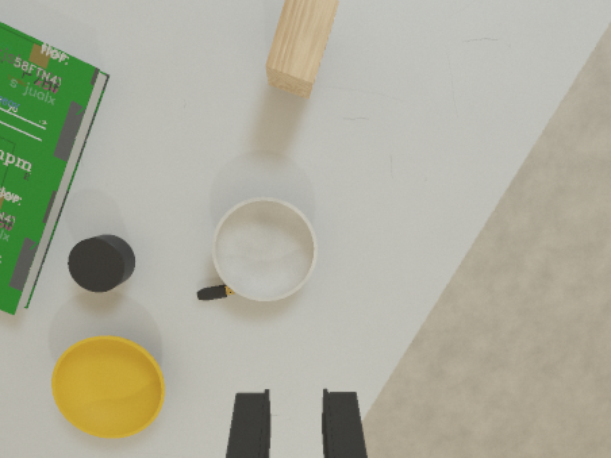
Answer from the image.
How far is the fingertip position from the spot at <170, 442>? 32.0 cm in a straight line.
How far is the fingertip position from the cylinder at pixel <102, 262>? 26.2 cm in a straight line.
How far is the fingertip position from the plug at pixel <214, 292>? 24.5 cm in a straight line.
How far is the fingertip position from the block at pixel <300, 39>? 24.3 cm in a straight line.
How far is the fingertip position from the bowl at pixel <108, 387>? 31.1 cm in a straight line.
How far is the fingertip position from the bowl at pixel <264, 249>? 23.8 cm in a straight line.
